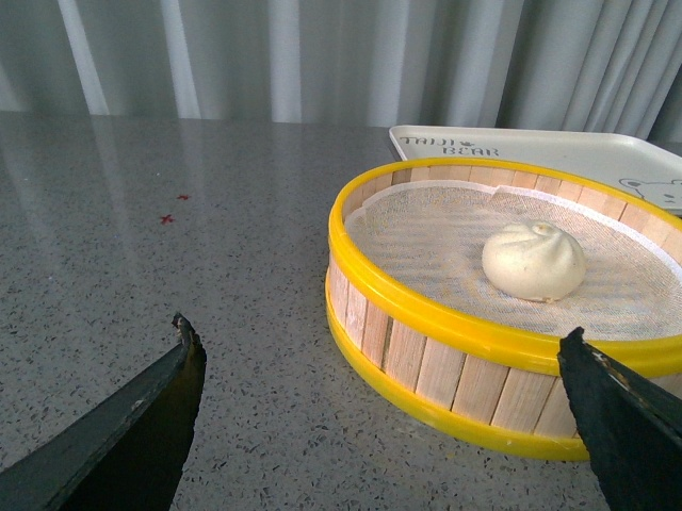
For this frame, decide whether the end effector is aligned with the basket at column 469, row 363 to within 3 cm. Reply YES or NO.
NO
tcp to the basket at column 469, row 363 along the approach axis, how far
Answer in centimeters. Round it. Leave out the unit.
6
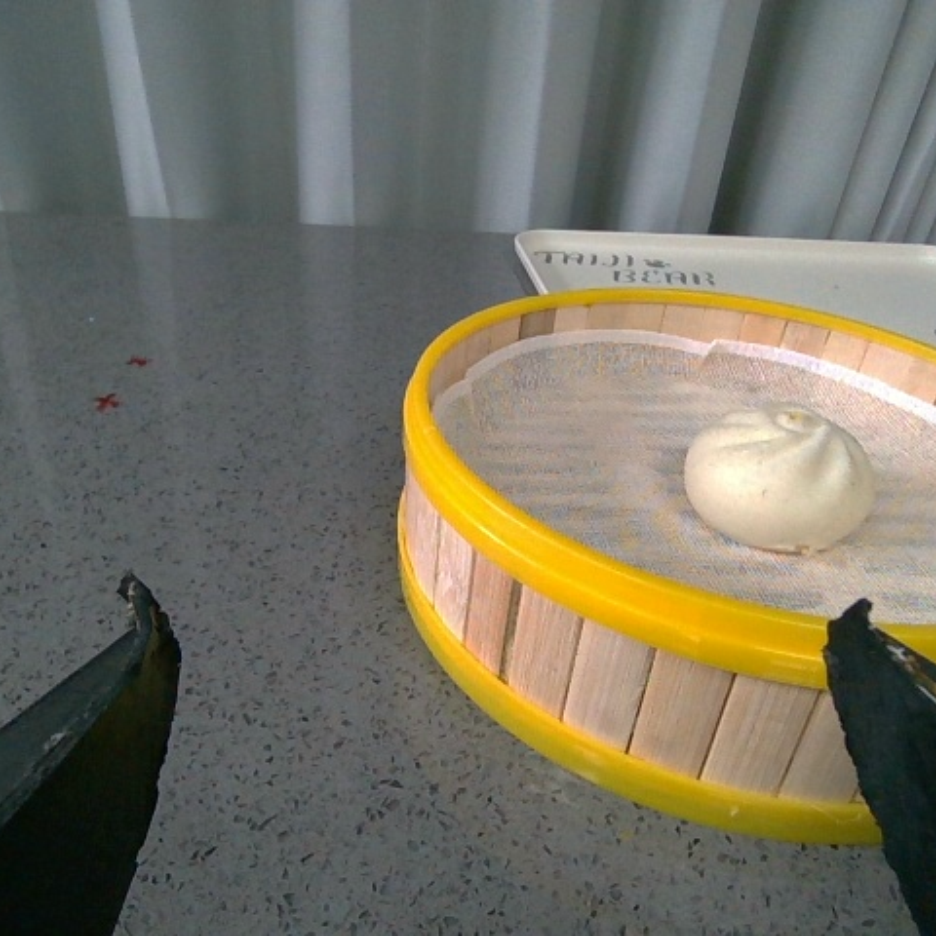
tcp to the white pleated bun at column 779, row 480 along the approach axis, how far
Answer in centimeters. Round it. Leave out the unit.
13
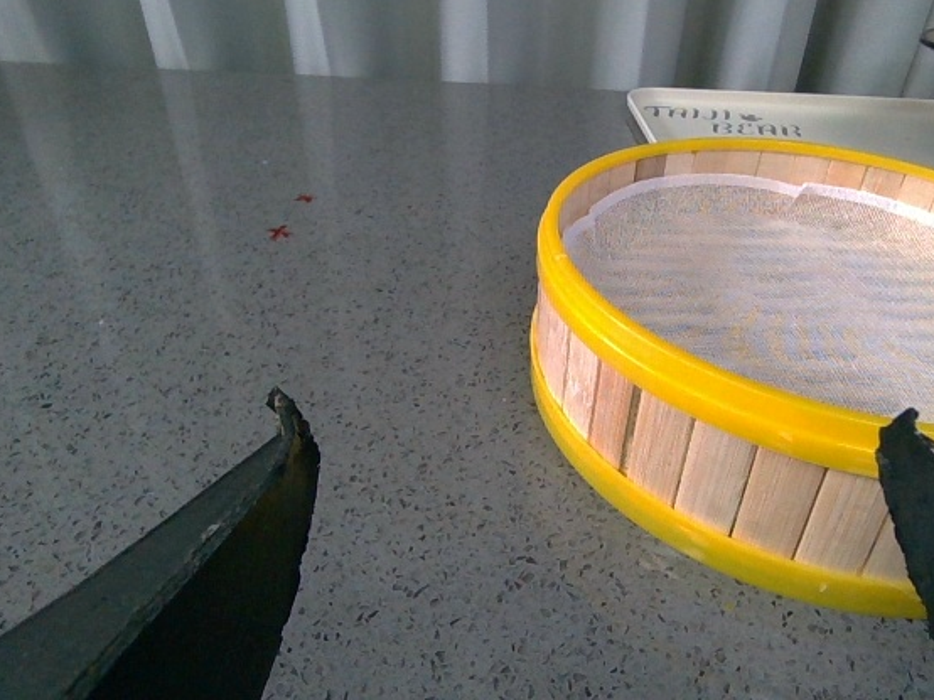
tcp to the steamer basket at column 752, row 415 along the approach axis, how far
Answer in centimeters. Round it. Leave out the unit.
6
